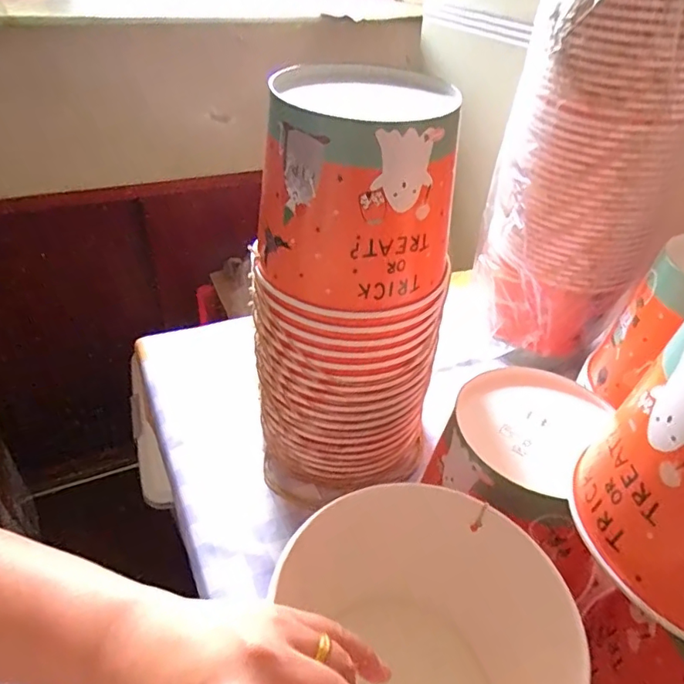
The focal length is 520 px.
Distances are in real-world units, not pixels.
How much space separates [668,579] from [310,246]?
28.5 cm

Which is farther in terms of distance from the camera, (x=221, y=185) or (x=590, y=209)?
(x=221, y=185)

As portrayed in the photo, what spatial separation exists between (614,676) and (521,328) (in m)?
0.38

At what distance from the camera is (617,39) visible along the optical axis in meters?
0.42

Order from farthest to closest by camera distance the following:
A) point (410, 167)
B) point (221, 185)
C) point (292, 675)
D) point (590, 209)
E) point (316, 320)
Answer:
point (221, 185)
point (590, 209)
point (316, 320)
point (410, 167)
point (292, 675)

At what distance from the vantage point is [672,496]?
0.855 feet

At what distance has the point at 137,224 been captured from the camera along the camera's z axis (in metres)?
1.08

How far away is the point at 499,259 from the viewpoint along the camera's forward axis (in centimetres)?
58.6

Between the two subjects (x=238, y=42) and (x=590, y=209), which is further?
(x=238, y=42)

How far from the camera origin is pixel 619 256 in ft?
1.75

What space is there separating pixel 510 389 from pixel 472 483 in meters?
0.10

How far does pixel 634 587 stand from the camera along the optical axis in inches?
11.23

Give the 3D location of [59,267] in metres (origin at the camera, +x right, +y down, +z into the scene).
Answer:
(-0.577, -0.152, 1.064)

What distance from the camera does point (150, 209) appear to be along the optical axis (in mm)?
1056

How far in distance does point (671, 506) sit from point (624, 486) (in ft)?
0.09

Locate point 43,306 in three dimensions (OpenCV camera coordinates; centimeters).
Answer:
(-64.4, -7.6, 112.6)

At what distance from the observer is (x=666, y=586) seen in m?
0.27

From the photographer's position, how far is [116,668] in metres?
0.23

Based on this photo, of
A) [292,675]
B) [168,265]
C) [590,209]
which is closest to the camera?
[292,675]

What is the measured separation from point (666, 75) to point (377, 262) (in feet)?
0.97

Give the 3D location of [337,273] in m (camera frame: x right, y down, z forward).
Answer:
(-0.003, -0.048, 0.369)

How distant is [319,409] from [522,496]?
178mm

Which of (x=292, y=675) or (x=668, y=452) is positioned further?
(x=668, y=452)
